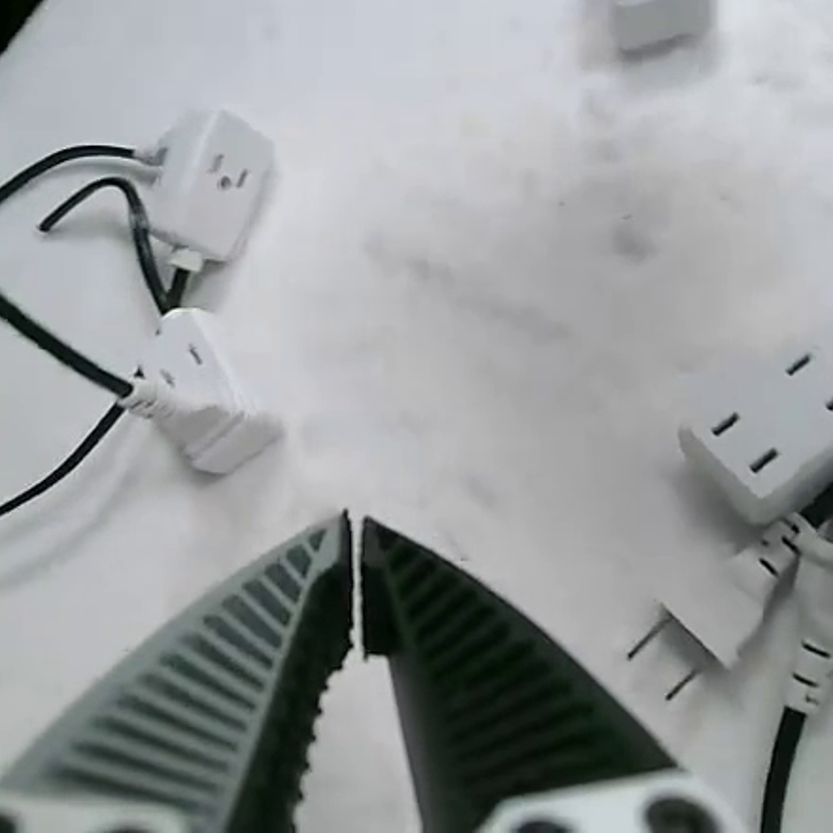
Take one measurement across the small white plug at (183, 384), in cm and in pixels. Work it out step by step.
Actual size ≈ 5.1 cm
Edges: (153, 338), (238, 466)
Size in the image = sqrt((238 - 153)^2 + (466 - 338)^2) = 154 px
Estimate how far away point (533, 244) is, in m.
0.258
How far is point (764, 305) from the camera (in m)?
0.222
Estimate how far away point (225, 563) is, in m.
0.273
